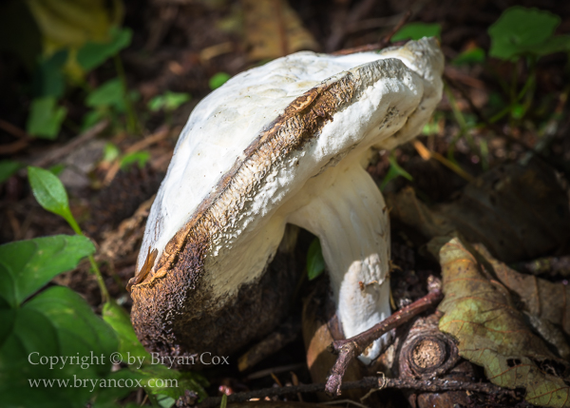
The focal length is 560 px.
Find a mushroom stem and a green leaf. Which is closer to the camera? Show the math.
Mushroom stem: at (352, 247), depth ≈ 16.6 cm
Green leaf: at (521, 31), depth ≈ 23.0 cm
Depths: 16.6 < 23.0
Answer: mushroom stem
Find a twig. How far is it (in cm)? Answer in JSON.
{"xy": [372, 336], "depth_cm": 16.2}
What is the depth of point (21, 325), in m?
0.123
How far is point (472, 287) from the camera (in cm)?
16.8
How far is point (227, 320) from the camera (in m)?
0.164
